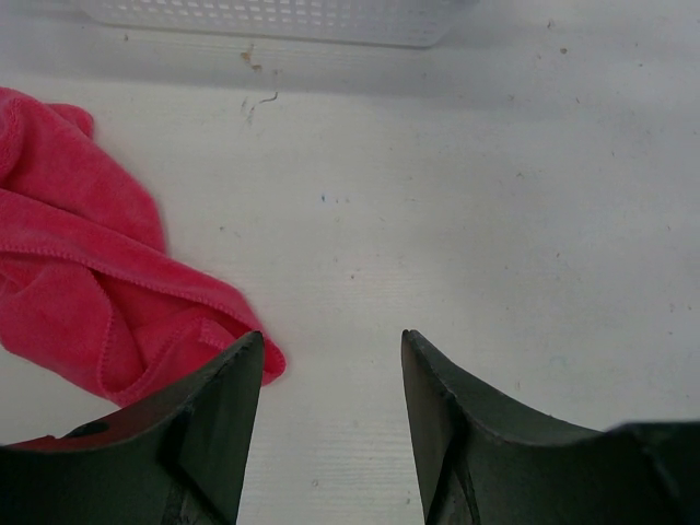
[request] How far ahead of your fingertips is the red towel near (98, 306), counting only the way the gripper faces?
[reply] About 2.9 inches along the axis.
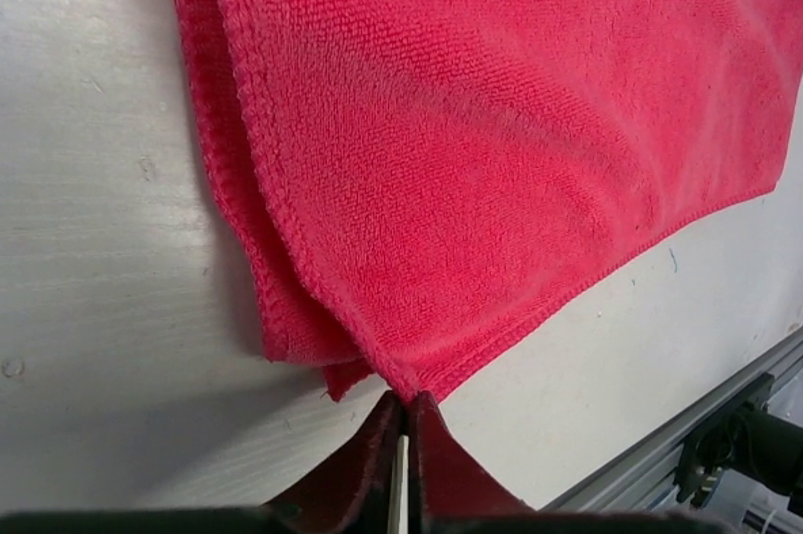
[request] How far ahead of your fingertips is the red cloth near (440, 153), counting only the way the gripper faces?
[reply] About 1.8 inches along the axis.
